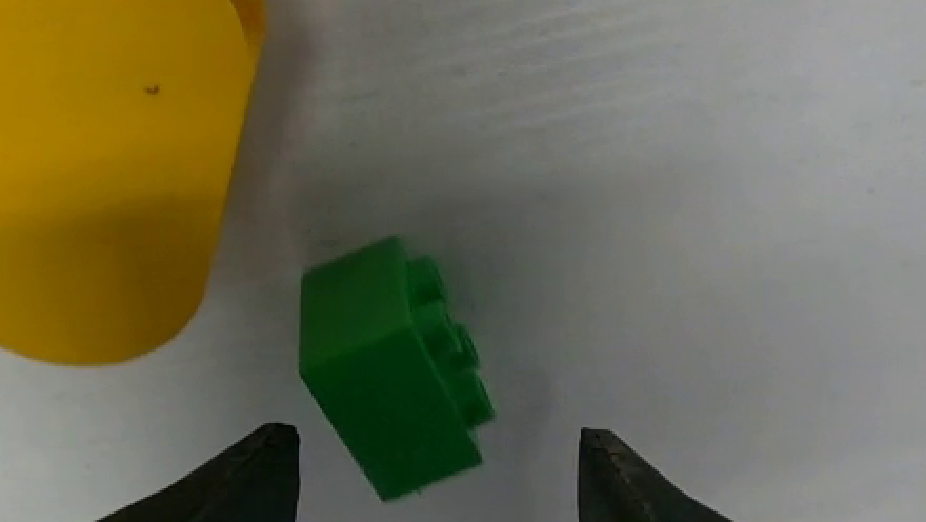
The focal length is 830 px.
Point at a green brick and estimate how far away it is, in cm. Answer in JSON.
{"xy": [388, 365], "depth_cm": 12.7}
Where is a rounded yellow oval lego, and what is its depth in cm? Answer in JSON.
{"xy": [74, 30], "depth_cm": 9.5}
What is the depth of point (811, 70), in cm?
14.3
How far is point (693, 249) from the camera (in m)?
0.160
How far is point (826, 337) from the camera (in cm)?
17.7
